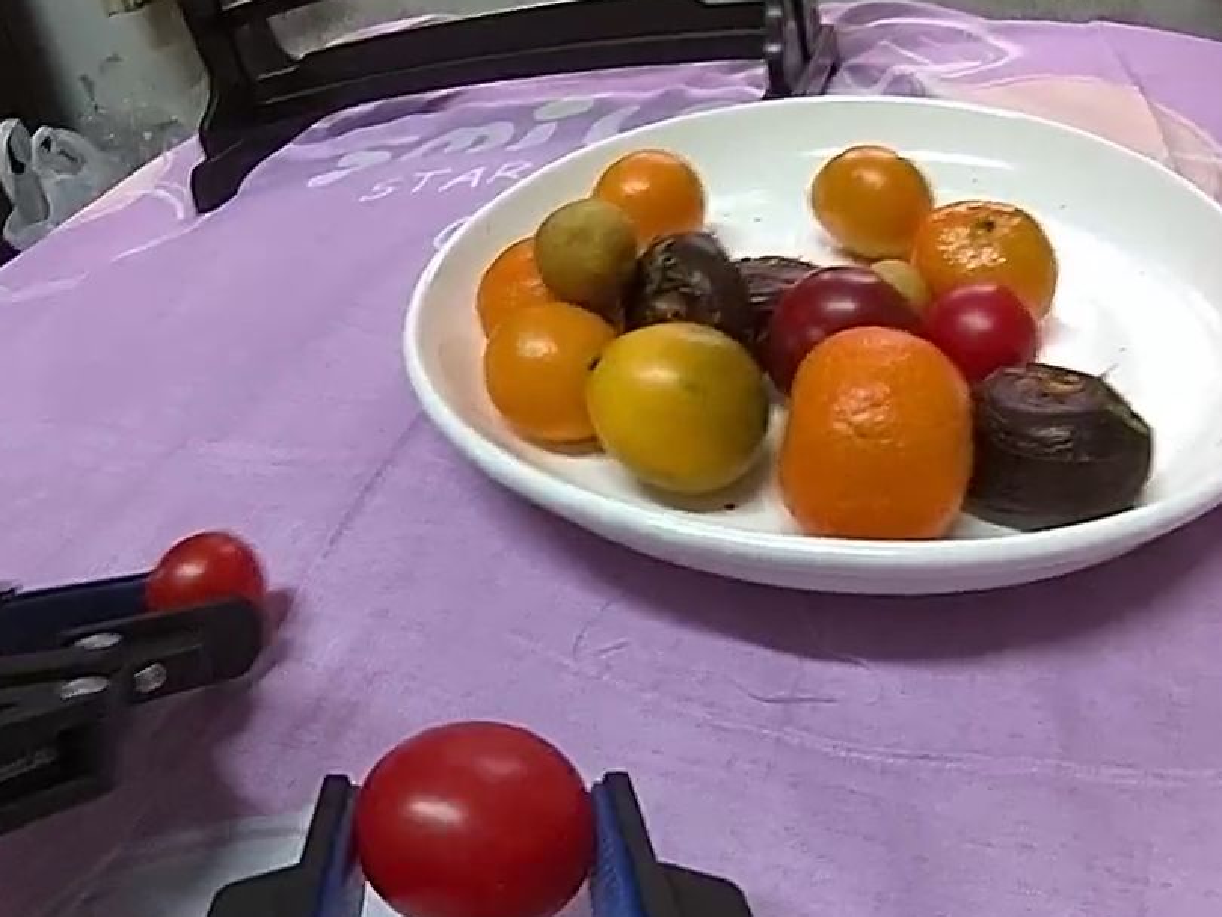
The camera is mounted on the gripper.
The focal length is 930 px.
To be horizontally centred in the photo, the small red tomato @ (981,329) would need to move left.
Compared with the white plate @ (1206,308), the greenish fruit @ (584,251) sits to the left in the photo.
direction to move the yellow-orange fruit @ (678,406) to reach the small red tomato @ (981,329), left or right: right
